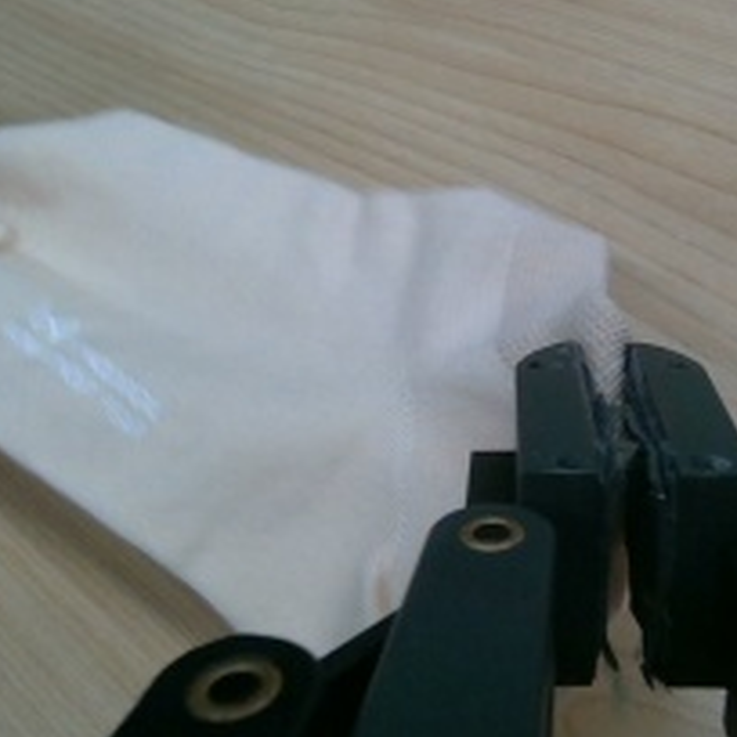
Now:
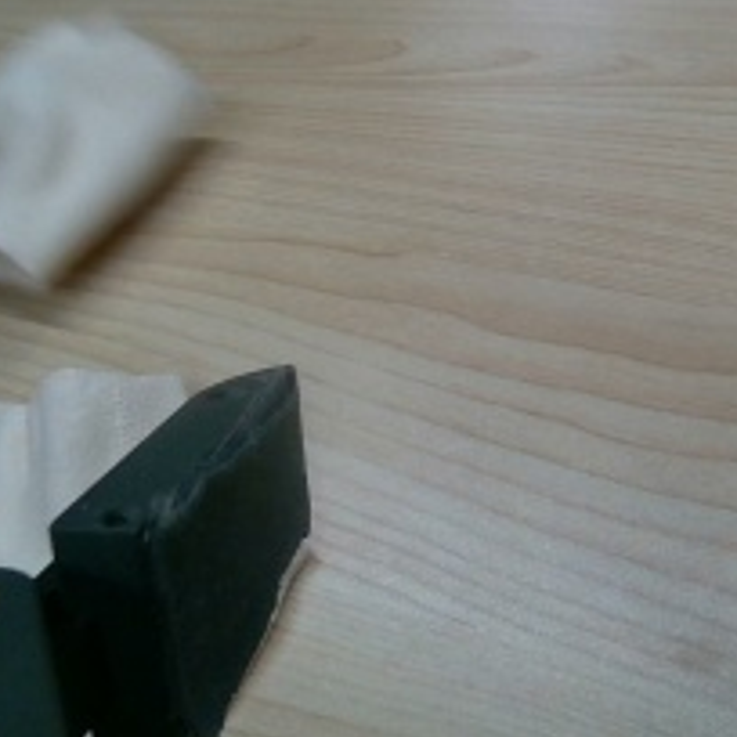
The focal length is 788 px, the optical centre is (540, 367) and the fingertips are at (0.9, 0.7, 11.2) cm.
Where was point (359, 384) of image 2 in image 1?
out of view
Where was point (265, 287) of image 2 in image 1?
[624, 161]
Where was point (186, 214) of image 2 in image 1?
[526, 60]
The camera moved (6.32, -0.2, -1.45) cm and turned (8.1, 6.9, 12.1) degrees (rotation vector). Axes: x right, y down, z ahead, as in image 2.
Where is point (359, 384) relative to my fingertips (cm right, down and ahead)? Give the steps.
In image 1: out of view, so can't triangulate
Estimated depth ≈ 18.6 cm
Right of the camera = (x - centre x) × depth / focal length = (359 - 540) × 18.6 / 788 = -4.3 cm
Down from the camera = (y - centre y) × depth / focal length = (384 - 367) × 18.6 / 788 = 0.4 cm
Offset = (right, down, depth) - fingertips = (-4.3, 0.4, 18.6) - (0.9, 0.7, 11.2) = (-5.2, -0.3, 7.4) cm
Is that point where the fingertips would close? no
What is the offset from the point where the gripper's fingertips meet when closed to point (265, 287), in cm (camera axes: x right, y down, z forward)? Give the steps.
In image 1: (624, 161)
Lens distortion: small
Corrected for the turn = (624, 161) rotated by (-8.1, -6.9, -12.1) degrees = (496, 274)
Shift in x = 496 - 265 = 231 px
Pixels from centre = 496 - 540 = -44 px
Depth = (focal length × move right - pixels from centre × move ahead) / shift = (788 × 6.32 - (-44) × (-1.45)) / 231 = (4980.16 - 63.8) / 231 = 4916.36 / 231 = 21.3 cm
Right of the camera = (x - centre x) × depth / focal length = (265 - 540) × 21.3 / 788 = -7.4 cm
Down from the camera = (y - centre y) × depth / focal length = (287 - 367) × 21.3 / 788 = -2.2 cm
Offset = (right, down, depth) - fingertips = (-7.4, -2.2, 21.3) - (0.9, 0.7, 11.2) = (-8.3, -2.9, 10.1) cm
Is that point where the fingertips would close? no
